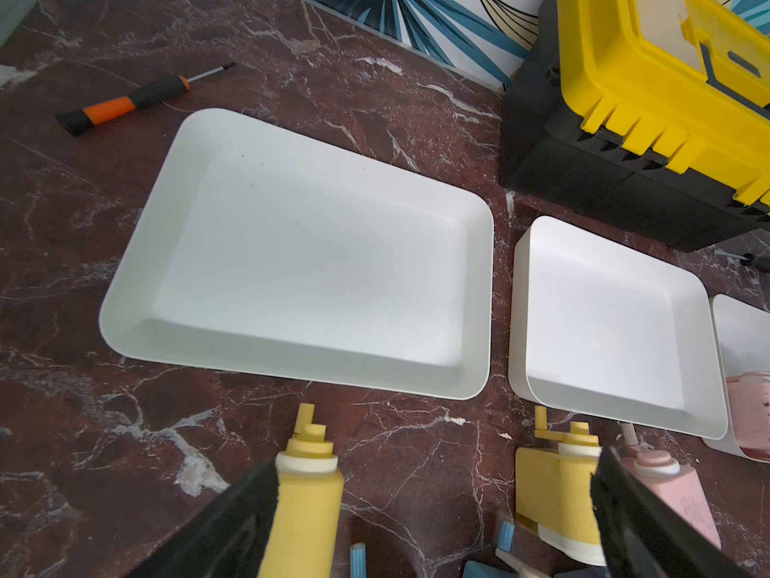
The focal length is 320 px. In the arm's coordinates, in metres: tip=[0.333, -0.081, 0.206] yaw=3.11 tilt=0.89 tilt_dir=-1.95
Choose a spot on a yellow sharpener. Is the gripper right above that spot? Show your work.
Yellow sharpener: at (307, 496)
Going straight down, the gripper lands at: (340, 435)
Gap right in the picture ≈ -0.027 m
Gap up in the picture ≈ -0.023 m
Picture right, in the arm's axes = (cos(yaw), sin(yaw)) = (cos(3.11), sin(3.11)) = (-1.000, 0.032)
Picture up, in the arm's axes = (-sin(yaw), cos(yaw)) = (-0.032, -1.000)
Move = gap right × picture right + gap up × picture up = -0.027 × (-1.000, 0.032) + (-0.023) × (-0.032, -1.000) = (0.028, 0.022) m
Goal = tip + move = (0.333, -0.081) + (0.028, 0.022) = (0.361, -0.059) m
Distance to move = √(0.028² + 0.022²) = 0.036 m
Lined up (within 0.02 m)? 0.036 ≥ 0.02, so no
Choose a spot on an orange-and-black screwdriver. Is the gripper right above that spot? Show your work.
Orange-and-black screwdriver: at (122, 102)
Going straight down, the gripper lands at: (340, 435)
Gap right in the picture ≈ -0.196 m
Gap up in the picture ≈ 0.238 m
Picture right, in the arm's axes = (cos(yaw), sin(yaw)) = (cos(3.11), sin(3.11)) = (-1.000, 0.032)
Picture up, in the arm's axes = (-sin(yaw), cos(yaw)) = (-0.032, -1.000)
Move = gap right × picture right + gap up × picture up = -0.196 × (-1.000, 0.032) + 0.238 × (-0.032, -1.000) = (0.188, -0.244) m
Goal = tip + move = (0.333, -0.081) + (0.188, -0.244) = (0.521, -0.325) m
Distance to move = √(0.188² + (-0.244)²) = 0.308 m
Lined up (within 0.02 m)? 0.308 ≥ 0.02, so no
